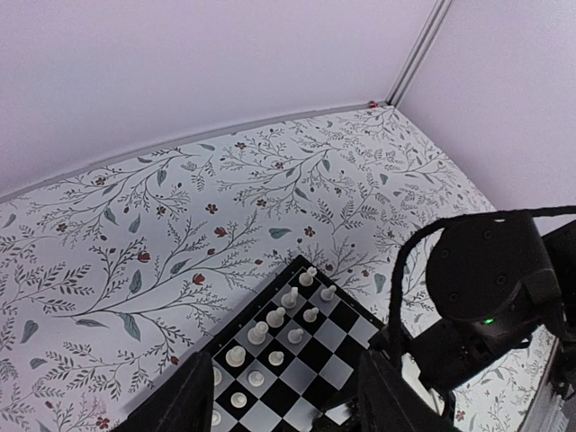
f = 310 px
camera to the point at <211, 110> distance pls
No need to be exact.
Looks like 51 cm.

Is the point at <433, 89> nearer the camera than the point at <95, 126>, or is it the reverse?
Should be the point at <95, 126>.

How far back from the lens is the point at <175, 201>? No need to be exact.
I'd say 41 cm.

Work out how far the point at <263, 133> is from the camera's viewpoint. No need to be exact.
Somewhere near 55 cm.

